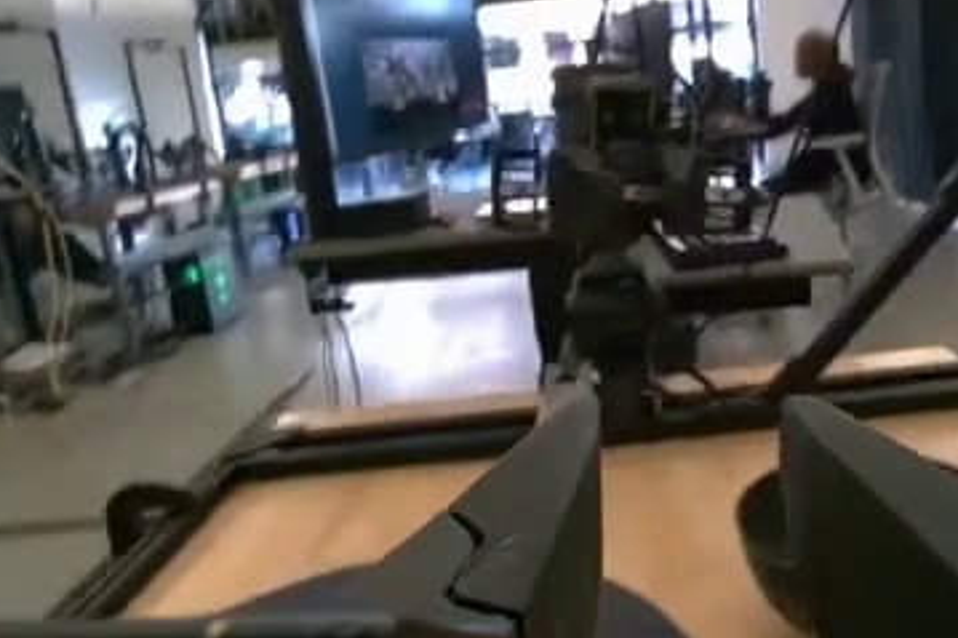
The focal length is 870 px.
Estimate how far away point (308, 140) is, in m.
1.155
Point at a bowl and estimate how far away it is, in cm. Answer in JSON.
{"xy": [761, 511], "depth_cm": 51.2}
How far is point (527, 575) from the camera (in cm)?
6.3
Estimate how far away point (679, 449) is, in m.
0.748
